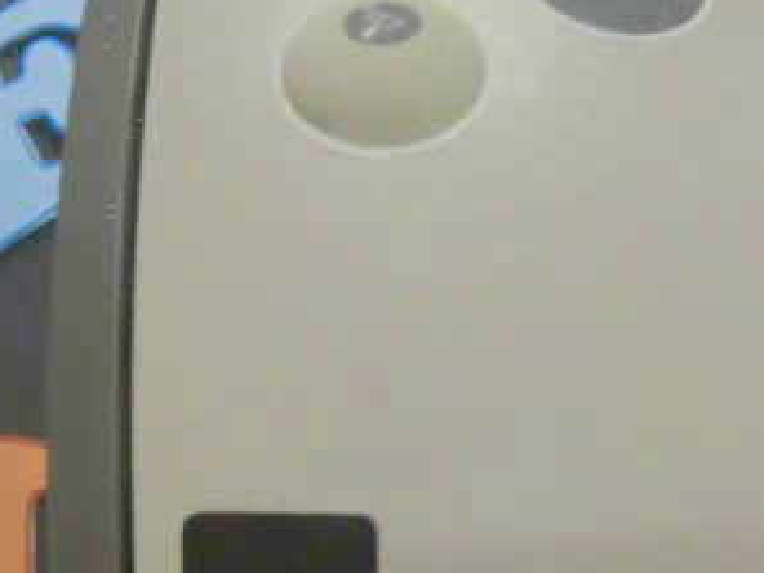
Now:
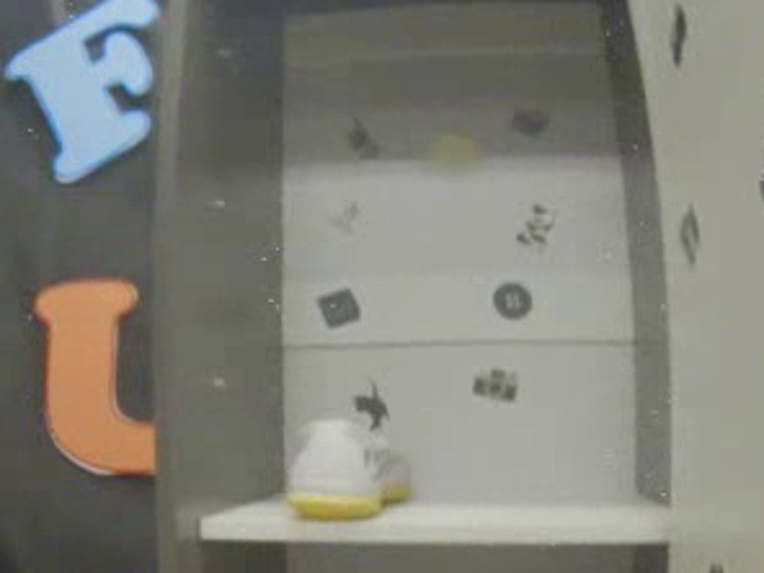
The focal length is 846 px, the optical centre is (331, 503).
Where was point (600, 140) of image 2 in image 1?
hidden
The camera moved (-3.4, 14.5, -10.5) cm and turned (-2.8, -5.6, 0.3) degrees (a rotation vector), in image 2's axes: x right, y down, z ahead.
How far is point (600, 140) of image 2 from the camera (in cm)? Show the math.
Same point in image 1: hidden, so can't triangulate
Estimated depth ≈ 75.0 cm
